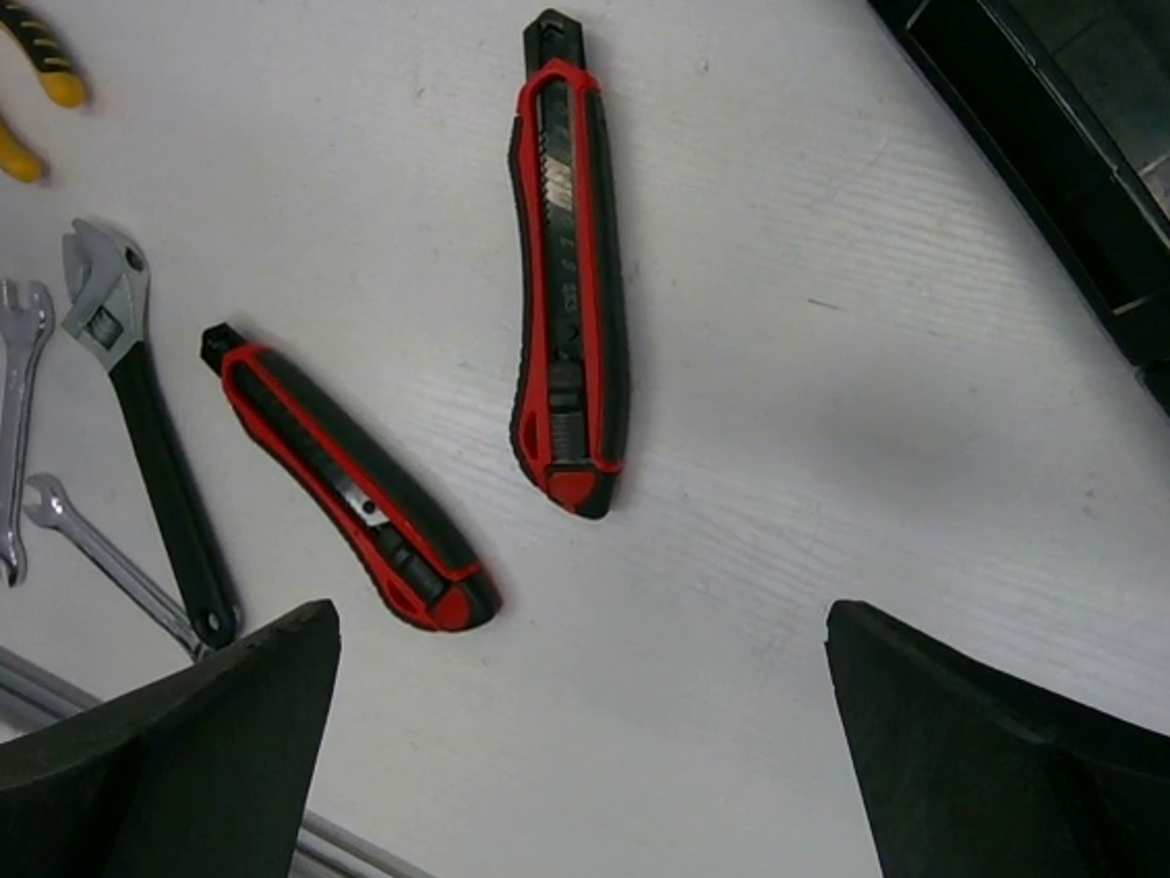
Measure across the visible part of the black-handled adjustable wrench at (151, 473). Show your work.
Real span ≈ 17.4 cm
Endpoints: (85, 220), (188, 616)
Apparent span = √((188 − 85)² + (616 − 220)²) = 409 px
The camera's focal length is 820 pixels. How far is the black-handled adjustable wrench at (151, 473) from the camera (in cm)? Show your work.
Distance = focal length × real span / apparent span = 820 × 17.4 / 409 = 34.9 cm
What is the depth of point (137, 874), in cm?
8.3
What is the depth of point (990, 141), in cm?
20.2
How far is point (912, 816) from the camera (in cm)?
11.2
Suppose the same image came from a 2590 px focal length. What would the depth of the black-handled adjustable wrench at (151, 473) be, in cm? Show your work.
Distance = focal length × real span / apparent span = 2590 × 17.4 / 409 = 110.2 cm
